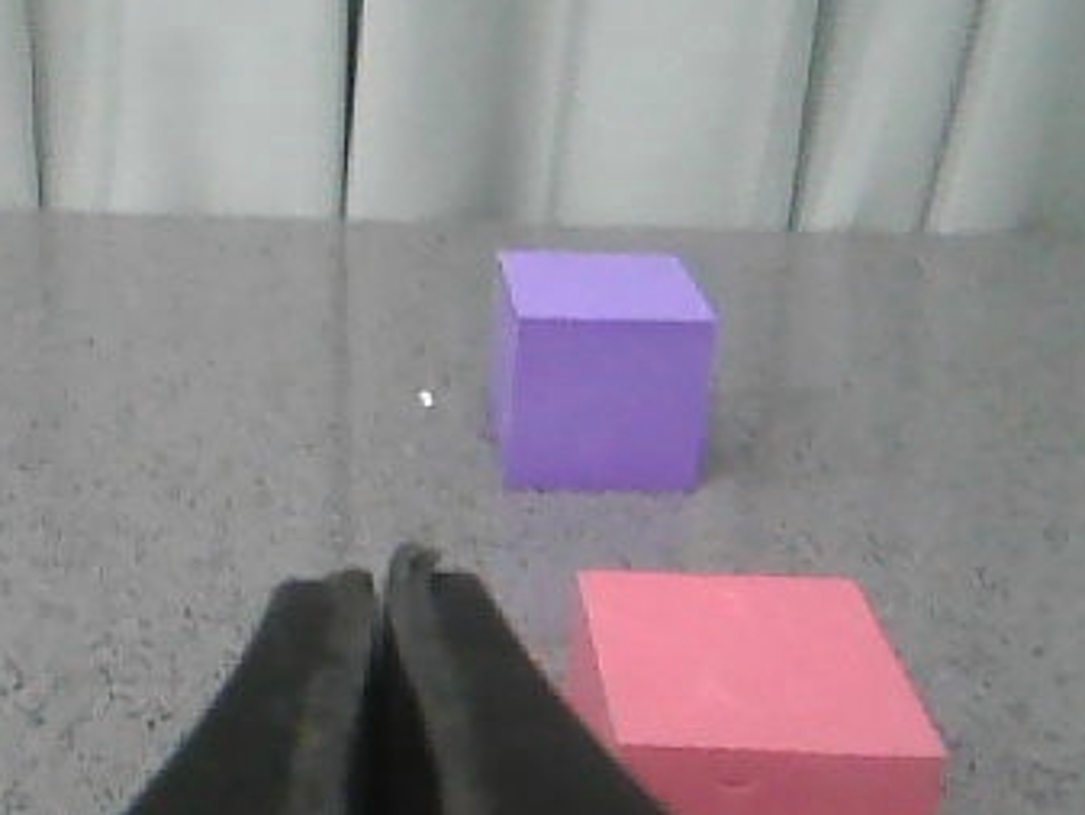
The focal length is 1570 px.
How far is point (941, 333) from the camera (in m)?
0.63
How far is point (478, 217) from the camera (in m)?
0.75
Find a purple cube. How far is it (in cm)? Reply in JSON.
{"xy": [606, 336], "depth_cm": 47.6}
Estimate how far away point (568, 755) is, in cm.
9.0
